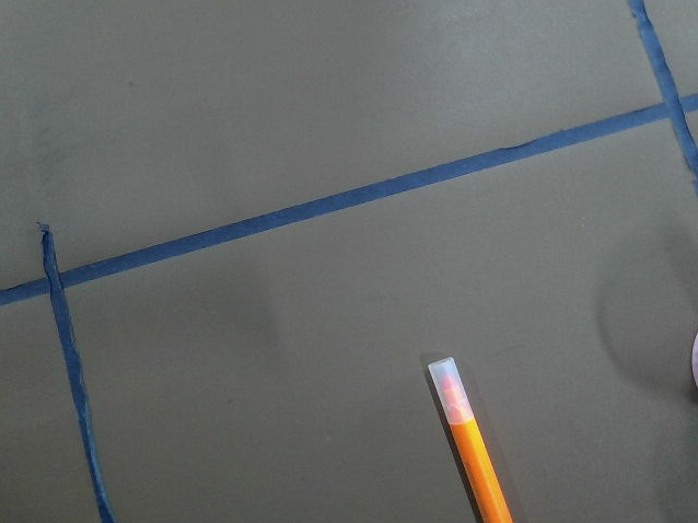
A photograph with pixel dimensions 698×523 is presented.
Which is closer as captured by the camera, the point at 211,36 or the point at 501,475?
the point at 501,475

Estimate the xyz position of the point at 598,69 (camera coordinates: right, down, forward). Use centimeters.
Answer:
(15.7, -12.1, 32.0)

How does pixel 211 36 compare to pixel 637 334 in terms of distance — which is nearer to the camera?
pixel 637 334

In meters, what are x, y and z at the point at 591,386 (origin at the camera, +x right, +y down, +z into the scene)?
(0.145, 0.075, 0.305)

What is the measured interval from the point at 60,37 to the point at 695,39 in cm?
40.9

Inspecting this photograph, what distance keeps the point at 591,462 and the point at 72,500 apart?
1.031 feet

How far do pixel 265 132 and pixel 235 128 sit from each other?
1.9cm

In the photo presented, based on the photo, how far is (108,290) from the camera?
0.319 meters

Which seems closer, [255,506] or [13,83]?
[255,506]

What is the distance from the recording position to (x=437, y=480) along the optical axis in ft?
0.995

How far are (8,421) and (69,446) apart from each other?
0.139 ft

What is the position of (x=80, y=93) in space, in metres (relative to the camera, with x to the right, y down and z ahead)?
(-0.174, -0.109, 0.331)

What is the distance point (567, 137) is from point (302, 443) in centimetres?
25.0

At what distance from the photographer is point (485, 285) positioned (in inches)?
12.28

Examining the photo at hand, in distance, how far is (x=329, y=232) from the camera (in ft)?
1.043

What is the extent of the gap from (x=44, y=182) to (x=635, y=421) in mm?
395

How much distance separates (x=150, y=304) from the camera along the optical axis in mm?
318

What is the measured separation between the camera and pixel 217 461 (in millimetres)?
308

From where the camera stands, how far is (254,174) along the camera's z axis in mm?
322

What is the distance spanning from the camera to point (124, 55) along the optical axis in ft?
1.089

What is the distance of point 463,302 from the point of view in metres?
0.311
